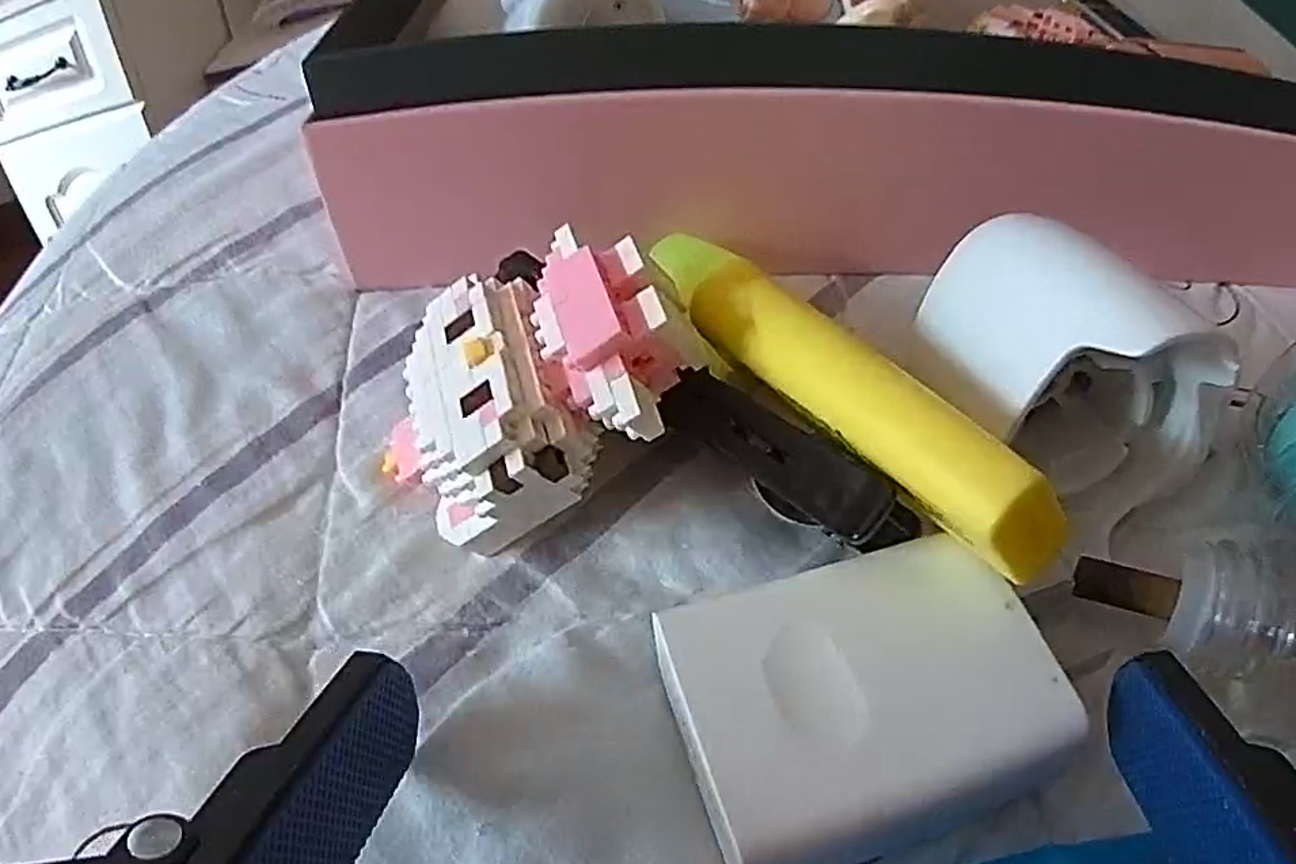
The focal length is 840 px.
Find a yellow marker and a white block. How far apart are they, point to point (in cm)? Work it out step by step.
Yellow marker: at (858, 408), depth ~ 11.4 cm
White block: at (871, 734), depth ~ 9.7 cm
Gap in the image plane ~ 4.0 cm
Depth gap = 11.4 - 9.7 = 1.7 cm
Total distance = sqrt(gap in the image plane**2 + depth gap**2) = sqrt(4.0**2 + 1.7**2) = 4.3 cm
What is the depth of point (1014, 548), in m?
0.10
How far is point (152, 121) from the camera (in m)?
0.79
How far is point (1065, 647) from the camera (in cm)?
12.6
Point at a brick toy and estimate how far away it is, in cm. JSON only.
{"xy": [532, 395], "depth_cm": 12.5}
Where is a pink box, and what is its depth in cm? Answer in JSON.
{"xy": [858, 191], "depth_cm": 16.9}
